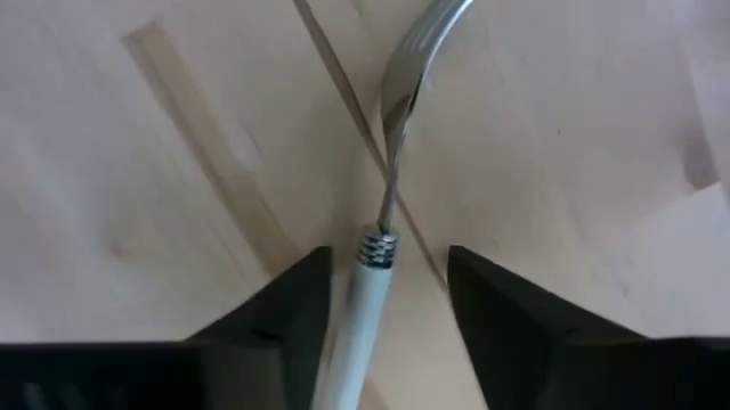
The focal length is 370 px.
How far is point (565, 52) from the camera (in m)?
0.097
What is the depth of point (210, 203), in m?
0.104
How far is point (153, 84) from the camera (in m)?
0.096
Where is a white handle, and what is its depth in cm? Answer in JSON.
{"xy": [371, 278], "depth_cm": 10.1}
